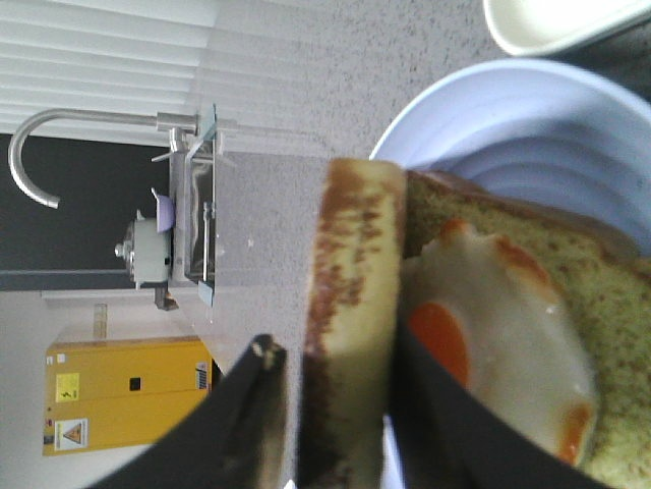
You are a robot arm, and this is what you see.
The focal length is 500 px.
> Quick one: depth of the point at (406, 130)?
Roughly 8.7 inches.
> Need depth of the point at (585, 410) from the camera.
Roughly 4.7 inches.
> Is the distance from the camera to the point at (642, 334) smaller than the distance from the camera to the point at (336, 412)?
No.
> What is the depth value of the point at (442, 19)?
Roughly 9.8 inches.
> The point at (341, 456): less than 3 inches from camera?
No.
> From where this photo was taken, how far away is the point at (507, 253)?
Roughly 5.4 inches.
